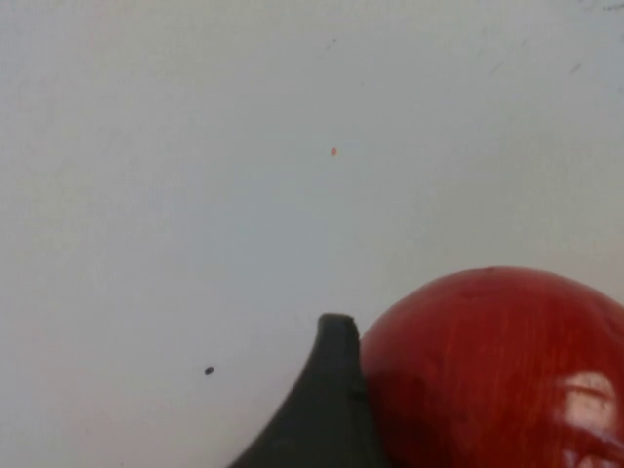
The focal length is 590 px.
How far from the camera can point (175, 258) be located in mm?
224

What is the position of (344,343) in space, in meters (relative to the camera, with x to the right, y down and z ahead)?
(0.006, 0.017, 0.099)

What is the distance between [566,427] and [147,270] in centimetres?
17.1

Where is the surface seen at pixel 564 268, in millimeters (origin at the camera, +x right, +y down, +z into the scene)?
(82, 9, 190)

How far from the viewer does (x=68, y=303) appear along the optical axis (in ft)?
0.737

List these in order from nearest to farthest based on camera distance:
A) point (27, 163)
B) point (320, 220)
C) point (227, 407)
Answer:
1. point (227, 407)
2. point (320, 220)
3. point (27, 163)

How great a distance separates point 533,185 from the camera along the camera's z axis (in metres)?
0.205

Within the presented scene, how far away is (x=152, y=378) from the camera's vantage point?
20.3 centimetres

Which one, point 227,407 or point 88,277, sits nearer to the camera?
point 227,407

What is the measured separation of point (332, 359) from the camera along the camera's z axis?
0.093 metres

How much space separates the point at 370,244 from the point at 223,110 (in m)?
0.093

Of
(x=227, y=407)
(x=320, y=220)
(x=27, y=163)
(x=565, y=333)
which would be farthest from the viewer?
(x=27, y=163)

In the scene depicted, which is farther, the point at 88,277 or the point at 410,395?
the point at 88,277

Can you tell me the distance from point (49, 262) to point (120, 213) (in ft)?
0.110

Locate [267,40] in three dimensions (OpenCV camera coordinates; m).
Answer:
(-0.018, -0.090, 0.264)

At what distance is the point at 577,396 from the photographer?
8.5cm

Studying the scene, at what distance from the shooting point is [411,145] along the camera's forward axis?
223 millimetres

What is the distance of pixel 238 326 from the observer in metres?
0.205

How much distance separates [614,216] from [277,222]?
11.5cm

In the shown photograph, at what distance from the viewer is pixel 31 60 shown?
0.959 feet

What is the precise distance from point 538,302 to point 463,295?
0.039 ft

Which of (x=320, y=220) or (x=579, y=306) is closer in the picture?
(x=579, y=306)
